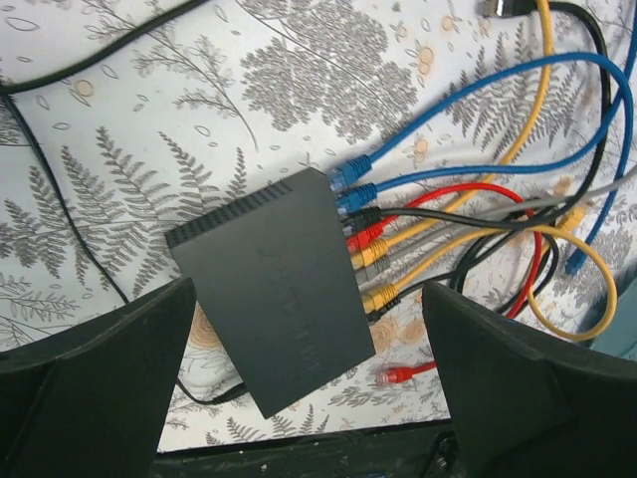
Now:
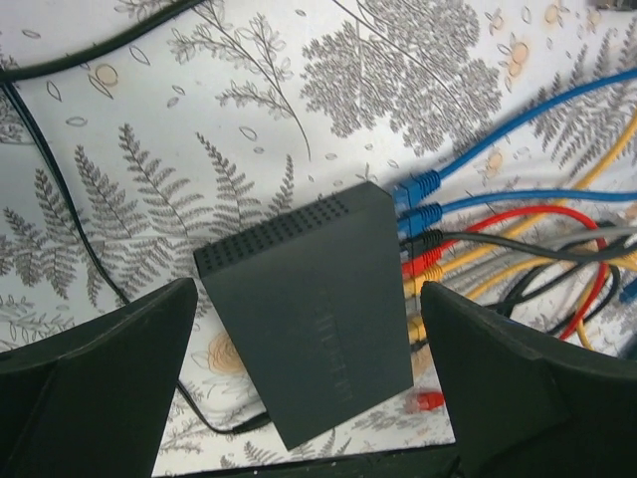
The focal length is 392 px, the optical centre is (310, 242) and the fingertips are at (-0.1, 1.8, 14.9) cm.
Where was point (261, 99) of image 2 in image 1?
[211, 102]
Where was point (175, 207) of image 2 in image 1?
[147, 195]
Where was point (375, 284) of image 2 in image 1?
[324, 255]
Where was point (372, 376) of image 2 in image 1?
[334, 344]
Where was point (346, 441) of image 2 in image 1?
[325, 418]
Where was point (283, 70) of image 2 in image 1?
[226, 78]
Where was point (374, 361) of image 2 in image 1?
[334, 330]
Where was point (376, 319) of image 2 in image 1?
[330, 288]
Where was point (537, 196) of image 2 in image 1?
[465, 172]
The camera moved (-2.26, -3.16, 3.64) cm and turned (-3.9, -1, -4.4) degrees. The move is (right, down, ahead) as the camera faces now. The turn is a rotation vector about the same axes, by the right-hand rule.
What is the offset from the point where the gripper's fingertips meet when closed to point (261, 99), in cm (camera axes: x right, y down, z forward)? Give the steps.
In image 1: (211, 102)
Lens distortion: small
With the camera's turn undone = (211, 102) rotated by (3.9, 1, 4.4) degrees = (228, 65)
Disparity in y = 65 - 99 = -34 px
Pixels from centre = 65 - 242 = -177 px
Depth = (focal length * move down - pixels from centre * move ahead) / disparity = (392 * (-3.16) - (-177) * 3.64) / (-34) = (-1238.72 - (-644.28)) / (-34) = -594.44 / (-34) = 17.5 cm
Right of the camera = (x - centre x) * depth / focal length = (261 - 310) * 17.5 / 392 = -2.2 cm
Down from the camera = (y - centre y) * depth / focal length = (99 - 242) * 17.5 / 392 = -6.4 cm
Offset = (right, down, depth) - fingertips = (-2.2, -6.4, 17.5) - (-0.1, 1.8, 14.9) = (-2.1, -8.2, 2.6) cm
Would the fingertips close on that exact spot? no
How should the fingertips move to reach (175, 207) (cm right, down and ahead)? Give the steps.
In image 1: (147, 195)
Lens distortion: small
With the camera's turn undone = (147, 195) rotated by (3.9, 1, 4.4) degrees = (158, 156)
Disparity in y = 156 - 207 = -51 px
Pixels from centre = 156 - 242 = -86 px
Depth = (focal length * move down - pixels from centre * move ahead) / disparity = (392 * (-3.16) - (-86) * 3.64) / (-51) = (-1238.72 - (-313.04)) / (-51) = -925.68 / (-51) = 18.2 cm
Right of the camera = (x - centre x) * depth / focal length = (175 - 310) * 18.2 / 392 = -6.3 cm
Down from the camera = (y - centre y) * depth / focal length = (207 - 242) * 18.2 / 392 = -1.6 cm
Offset = (right, down, depth) - fingertips = (-6.3, -1.6, 18.2) - (-0.1, 1.8, 14.9) = (-6.2, -3.4, 3.3) cm
Would the fingertips close on that exact spot? no
